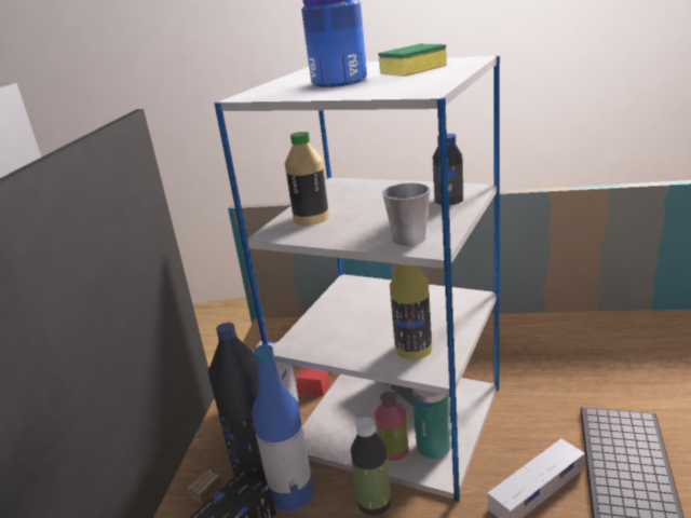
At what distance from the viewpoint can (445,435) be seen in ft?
3.458

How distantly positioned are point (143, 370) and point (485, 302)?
2.549 feet

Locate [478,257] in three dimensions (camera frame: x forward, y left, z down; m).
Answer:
(1.445, -0.319, -0.004)

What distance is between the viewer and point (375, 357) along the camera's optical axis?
100.1cm

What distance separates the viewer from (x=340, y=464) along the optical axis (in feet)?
3.580

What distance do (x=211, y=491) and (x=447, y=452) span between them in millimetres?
424

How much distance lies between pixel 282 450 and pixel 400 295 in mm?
312

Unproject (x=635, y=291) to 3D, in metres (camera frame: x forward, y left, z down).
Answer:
(1.430, -0.685, 0.078)

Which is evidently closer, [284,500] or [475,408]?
[284,500]

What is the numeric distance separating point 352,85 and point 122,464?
3.032ft

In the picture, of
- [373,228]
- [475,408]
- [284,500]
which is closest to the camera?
[373,228]

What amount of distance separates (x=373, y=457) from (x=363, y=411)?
0.872 ft

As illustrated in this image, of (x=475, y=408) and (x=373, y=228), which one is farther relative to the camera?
(x=475, y=408)

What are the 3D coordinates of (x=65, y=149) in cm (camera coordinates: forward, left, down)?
(111.7, 51.7, -20.2)

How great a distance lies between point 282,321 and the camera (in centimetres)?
158.6

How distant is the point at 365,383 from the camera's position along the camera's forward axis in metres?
1.290

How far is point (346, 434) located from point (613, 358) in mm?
602

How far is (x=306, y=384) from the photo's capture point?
1287 mm

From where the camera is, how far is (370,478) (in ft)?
3.145

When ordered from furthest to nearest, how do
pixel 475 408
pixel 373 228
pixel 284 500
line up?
pixel 475 408 > pixel 284 500 > pixel 373 228

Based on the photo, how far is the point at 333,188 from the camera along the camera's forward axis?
1132 mm

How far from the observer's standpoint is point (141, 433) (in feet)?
4.436

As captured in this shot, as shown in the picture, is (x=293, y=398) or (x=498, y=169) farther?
(x=498, y=169)
